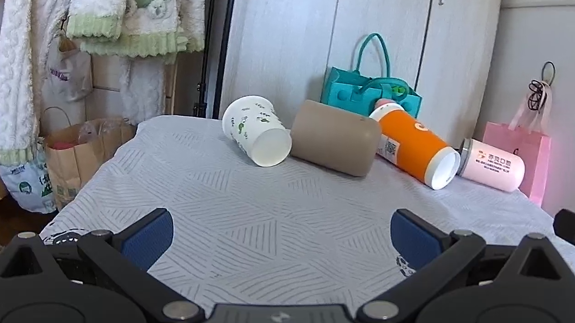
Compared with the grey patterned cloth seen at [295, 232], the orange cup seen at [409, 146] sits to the right in the photo.
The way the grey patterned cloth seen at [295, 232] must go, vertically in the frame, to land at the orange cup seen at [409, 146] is up.
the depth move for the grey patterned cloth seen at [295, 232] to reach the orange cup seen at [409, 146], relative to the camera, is farther
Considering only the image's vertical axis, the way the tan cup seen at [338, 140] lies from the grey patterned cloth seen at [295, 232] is up.
